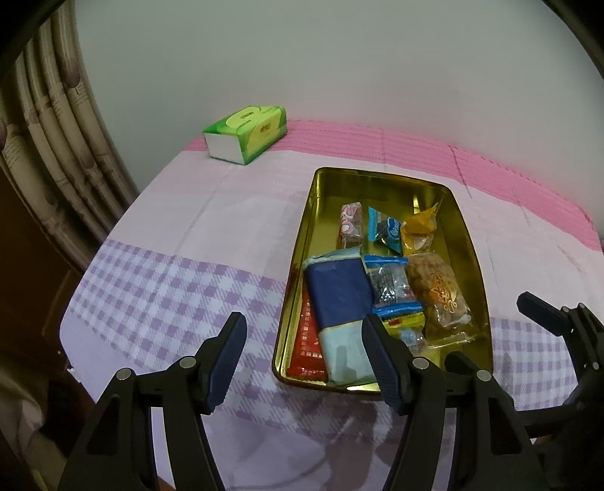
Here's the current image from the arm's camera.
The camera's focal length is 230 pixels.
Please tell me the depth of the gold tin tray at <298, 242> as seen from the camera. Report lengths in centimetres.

19.8 centimetres.

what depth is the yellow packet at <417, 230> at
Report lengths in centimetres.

22.5 centimetres.

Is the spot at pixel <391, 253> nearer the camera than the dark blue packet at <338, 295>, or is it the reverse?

The dark blue packet at <338, 295>.

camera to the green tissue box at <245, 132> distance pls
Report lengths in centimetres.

32.0 centimetres.

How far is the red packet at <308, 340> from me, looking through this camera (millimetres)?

180 millimetres.

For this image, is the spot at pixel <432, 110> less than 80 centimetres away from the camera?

Yes.

